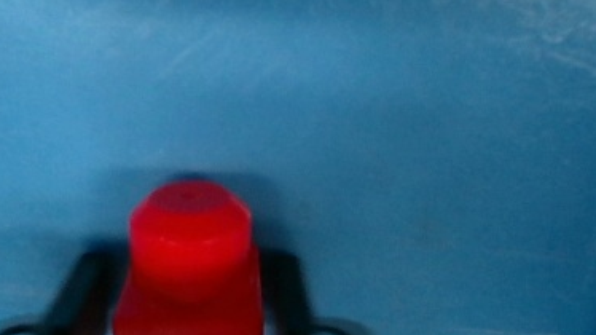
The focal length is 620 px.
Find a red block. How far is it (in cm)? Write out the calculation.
Pixel: (188, 321)
Edge pixels: (113, 318), (263, 318)
Size in the image = 263 - 113 = 150 px
Real size ≈ 3.1 cm
Depth = focal length * real size / size in the image = 620 * 3.1 / 150 = 12.8 cm
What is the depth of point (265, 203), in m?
0.153
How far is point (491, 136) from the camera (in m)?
0.148
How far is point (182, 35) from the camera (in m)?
0.142
